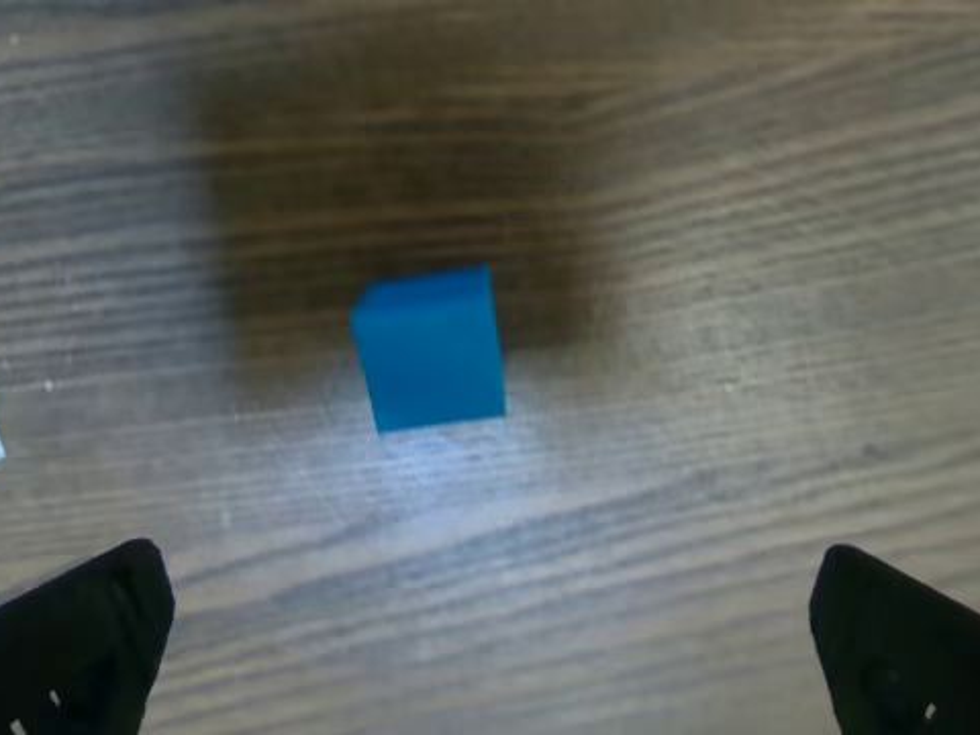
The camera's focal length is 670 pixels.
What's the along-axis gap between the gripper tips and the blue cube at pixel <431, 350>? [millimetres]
About 39 mm
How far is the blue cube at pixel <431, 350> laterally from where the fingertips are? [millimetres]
12 mm left
